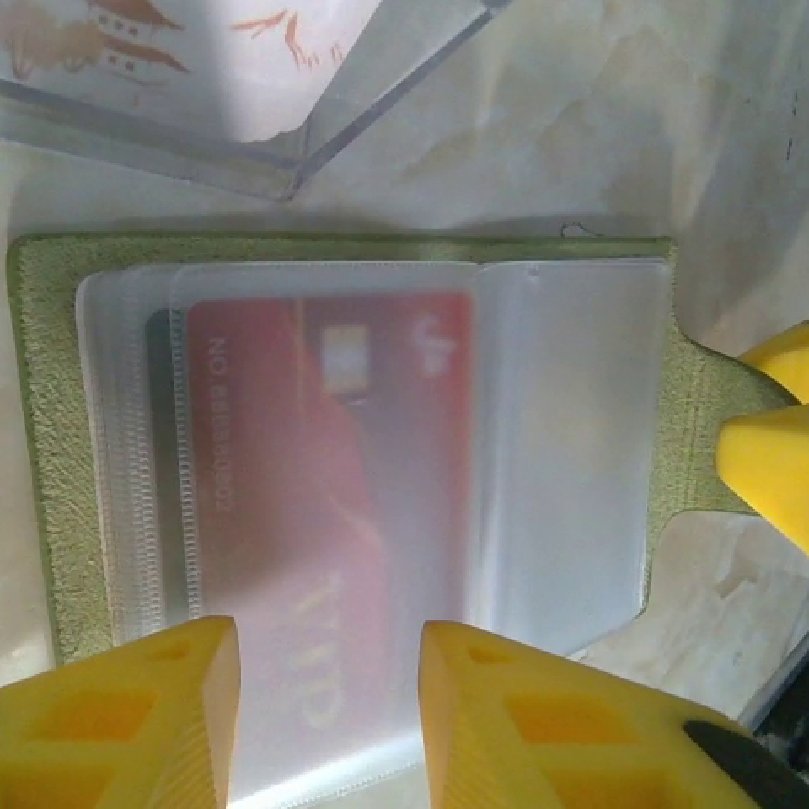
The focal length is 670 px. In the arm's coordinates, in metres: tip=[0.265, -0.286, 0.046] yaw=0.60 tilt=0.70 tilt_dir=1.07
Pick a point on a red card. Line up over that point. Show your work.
Red card: pixel (317, 455)
Where the gripper would land: (266, 607)
Offset right in the picture ≈ 0.009 m
Offset up in the picture ≈ 0.024 m
Picture right, in the arm's axes = (cos(yaw), sin(yaw)) = (cos(0.60), sin(0.60)) = (0.825, 0.565)
Picture up, in the arm's axes = (-sin(yaw), cos(yaw)) = (-0.565, 0.825)
Move = offset right · picture right + offset up · picture up = 0.009 · (0.825, 0.565) + 0.024 · (-0.565, 0.825) = (-0.006, 0.025) m
New position = tip + move = (0.265, -0.286) + (-0.006, 0.025) = (0.259, -0.261) m
Distance to move = √((-0.006)² + 0.025²) = 0.026 m
Lined up before the move (within 0.02 m)? 0.026 ≥ 0.02, so no
